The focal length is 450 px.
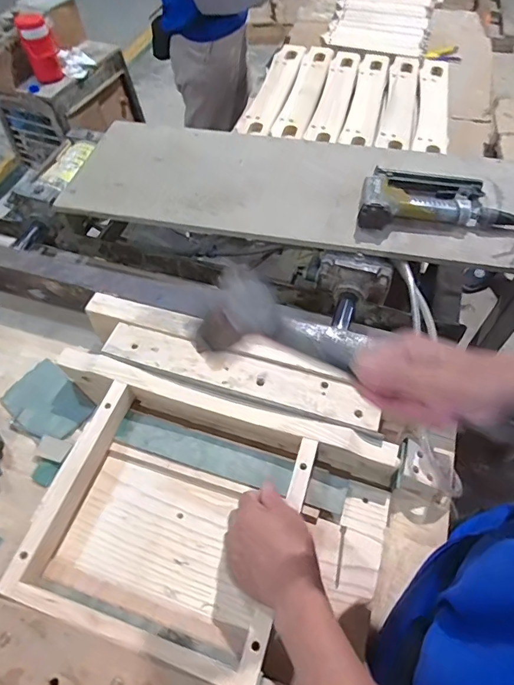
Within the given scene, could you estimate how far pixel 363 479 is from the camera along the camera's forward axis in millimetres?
609

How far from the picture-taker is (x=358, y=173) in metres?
0.80

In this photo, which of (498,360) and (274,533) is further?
(274,533)

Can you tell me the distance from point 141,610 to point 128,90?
2267 millimetres

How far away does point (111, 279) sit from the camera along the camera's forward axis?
711mm

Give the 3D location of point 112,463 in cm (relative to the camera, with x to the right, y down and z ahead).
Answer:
(-19.5, 16.3, 60.5)

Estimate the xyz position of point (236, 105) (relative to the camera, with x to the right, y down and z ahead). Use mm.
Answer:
(-77, -869, 1639)

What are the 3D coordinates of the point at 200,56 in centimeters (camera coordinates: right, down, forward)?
(-19.0, -96.2, 150.7)

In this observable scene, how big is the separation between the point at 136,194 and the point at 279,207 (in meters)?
0.26

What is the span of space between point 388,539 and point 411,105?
1.05 m

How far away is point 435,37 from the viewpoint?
60.54 inches

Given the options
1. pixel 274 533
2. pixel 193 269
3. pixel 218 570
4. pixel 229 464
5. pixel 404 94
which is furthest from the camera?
pixel 404 94

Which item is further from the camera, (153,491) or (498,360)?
(153,491)

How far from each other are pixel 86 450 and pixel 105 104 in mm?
2086

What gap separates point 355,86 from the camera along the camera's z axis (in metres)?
1.15

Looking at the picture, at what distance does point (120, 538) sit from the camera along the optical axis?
55.2cm

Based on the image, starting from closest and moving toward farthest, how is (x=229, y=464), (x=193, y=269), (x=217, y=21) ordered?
1. (x=229, y=464)
2. (x=193, y=269)
3. (x=217, y=21)

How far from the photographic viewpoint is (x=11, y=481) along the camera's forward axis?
606mm

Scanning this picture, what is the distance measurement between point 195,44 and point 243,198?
1039mm

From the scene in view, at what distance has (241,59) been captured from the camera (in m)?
1.55

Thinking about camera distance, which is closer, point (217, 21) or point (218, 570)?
point (218, 570)

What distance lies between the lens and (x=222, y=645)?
0.48m

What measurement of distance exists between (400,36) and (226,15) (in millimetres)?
551
